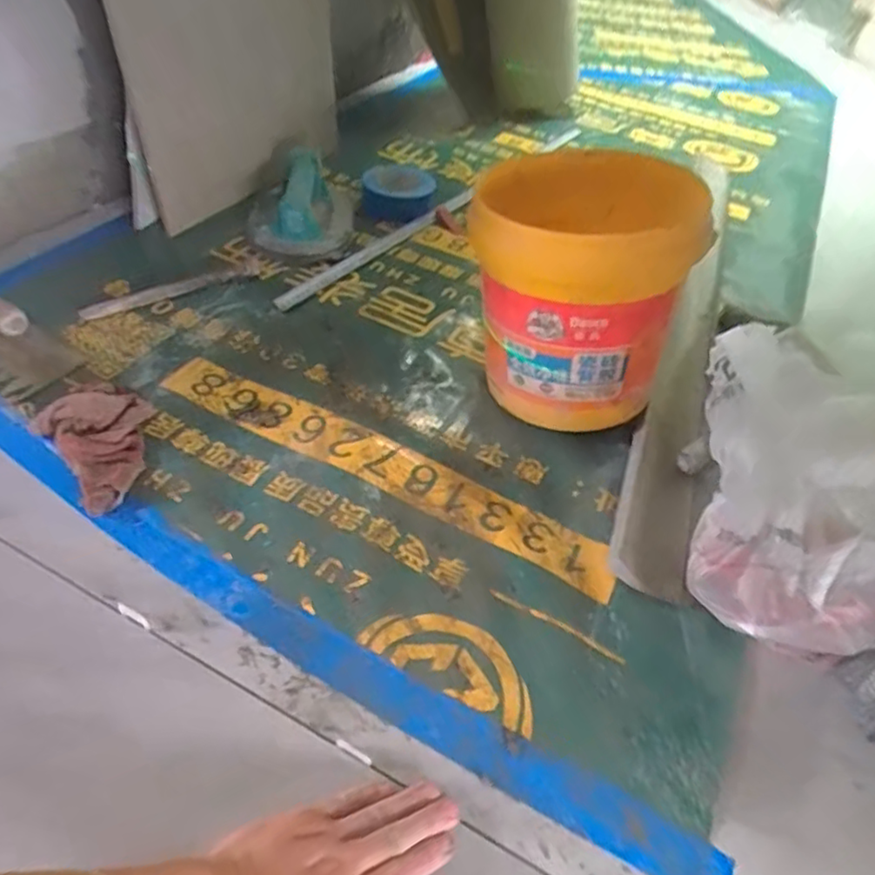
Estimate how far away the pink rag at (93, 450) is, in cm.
66.3
